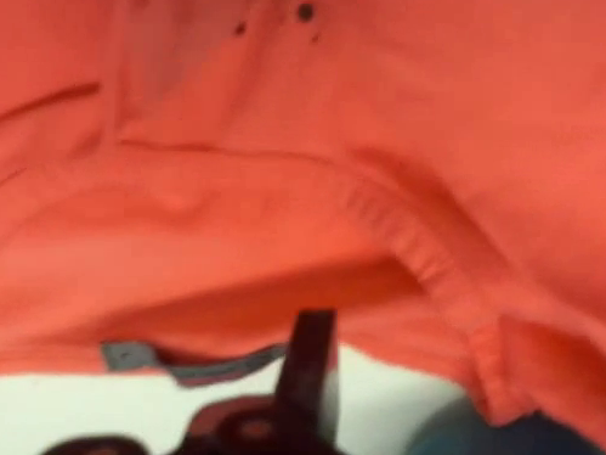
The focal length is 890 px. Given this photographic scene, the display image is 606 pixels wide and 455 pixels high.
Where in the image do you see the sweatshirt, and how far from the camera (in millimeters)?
[565,118], 208 millimeters

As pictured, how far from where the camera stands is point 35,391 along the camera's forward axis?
0.333 meters

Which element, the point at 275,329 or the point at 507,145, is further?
the point at 275,329

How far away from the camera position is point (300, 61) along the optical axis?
0.223 m

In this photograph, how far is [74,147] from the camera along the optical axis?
0.821ft

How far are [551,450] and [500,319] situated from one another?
0.058m

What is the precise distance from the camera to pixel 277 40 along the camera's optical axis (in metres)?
0.220

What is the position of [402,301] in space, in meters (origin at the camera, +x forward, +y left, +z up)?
(0.253, -0.029, -0.021)

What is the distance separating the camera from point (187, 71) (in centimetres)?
22.7

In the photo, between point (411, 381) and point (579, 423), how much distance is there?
0.207 ft

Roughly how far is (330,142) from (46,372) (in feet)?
0.432

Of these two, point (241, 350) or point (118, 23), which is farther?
point (241, 350)

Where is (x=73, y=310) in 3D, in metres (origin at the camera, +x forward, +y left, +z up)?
(0.282, 0.069, -0.026)

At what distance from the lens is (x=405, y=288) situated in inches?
10.07

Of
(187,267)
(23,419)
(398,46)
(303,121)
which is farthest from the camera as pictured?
(23,419)

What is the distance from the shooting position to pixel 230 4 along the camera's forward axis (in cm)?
21.4

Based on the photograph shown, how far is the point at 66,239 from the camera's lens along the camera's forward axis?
262 mm

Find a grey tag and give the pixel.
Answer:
[215, 366]
